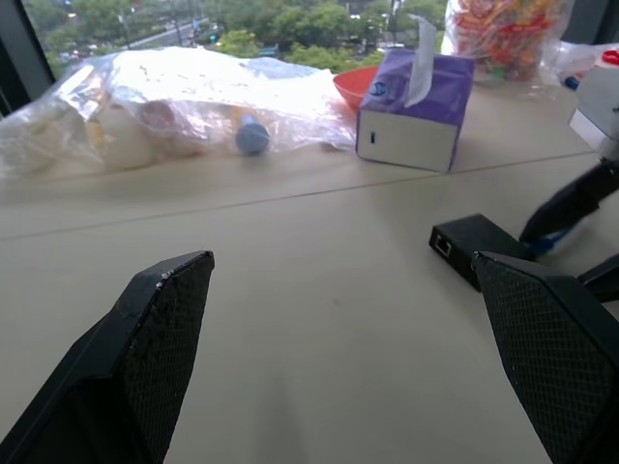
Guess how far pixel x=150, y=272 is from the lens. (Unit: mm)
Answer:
78
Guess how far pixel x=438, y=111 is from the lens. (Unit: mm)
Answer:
345
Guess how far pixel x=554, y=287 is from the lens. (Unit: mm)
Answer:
70
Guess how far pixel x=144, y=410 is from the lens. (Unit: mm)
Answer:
63
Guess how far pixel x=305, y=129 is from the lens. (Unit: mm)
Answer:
400
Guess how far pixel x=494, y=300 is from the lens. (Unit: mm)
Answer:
93
